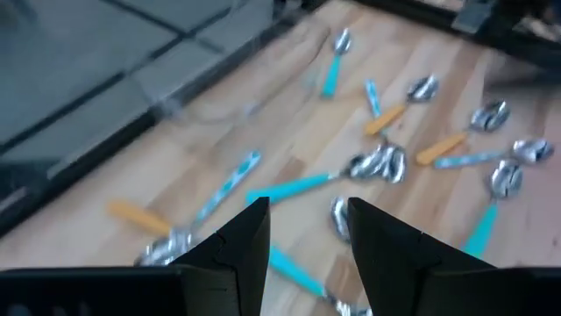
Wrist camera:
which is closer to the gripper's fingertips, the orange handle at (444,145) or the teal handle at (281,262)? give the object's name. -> teal handle
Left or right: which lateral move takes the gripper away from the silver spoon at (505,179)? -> left
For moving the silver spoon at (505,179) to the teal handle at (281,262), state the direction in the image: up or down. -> down
